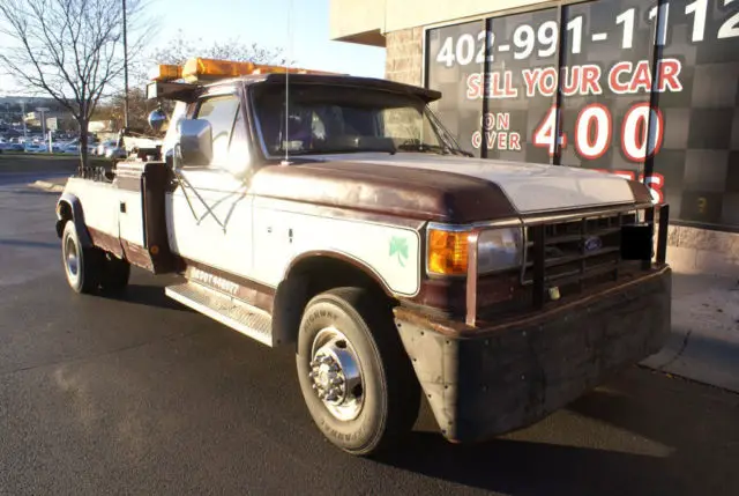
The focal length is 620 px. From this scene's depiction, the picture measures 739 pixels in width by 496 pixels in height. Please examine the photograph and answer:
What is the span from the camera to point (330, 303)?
3.23 metres

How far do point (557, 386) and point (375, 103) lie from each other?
99.3 inches

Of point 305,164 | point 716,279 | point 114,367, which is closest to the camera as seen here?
point 305,164

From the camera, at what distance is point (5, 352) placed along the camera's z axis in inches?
191

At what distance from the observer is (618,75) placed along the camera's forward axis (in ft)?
25.7

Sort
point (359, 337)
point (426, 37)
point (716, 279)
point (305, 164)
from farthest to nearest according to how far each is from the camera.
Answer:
point (426, 37), point (716, 279), point (305, 164), point (359, 337)

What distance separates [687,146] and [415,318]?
233 inches

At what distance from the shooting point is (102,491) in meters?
2.98

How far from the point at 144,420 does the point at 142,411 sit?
0.46ft

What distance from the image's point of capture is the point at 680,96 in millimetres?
7297

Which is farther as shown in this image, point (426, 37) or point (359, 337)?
point (426, 37)

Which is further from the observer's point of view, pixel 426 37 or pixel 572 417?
pixel 426 37

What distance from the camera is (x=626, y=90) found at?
7.78 m

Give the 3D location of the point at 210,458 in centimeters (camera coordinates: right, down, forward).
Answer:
(-84, 112, 329)

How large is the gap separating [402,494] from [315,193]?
1.59 meters

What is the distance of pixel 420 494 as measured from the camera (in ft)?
9.78

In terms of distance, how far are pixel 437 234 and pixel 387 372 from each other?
2.41 ft

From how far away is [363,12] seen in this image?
11.3 m

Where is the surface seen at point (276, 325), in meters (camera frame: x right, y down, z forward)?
(-0.56, 0.46, 3.71)

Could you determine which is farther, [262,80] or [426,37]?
[426,37]

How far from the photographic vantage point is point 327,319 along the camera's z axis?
3.29 metres

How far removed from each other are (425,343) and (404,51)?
8827 mm

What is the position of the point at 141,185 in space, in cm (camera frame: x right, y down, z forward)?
(-179, -49, 486)
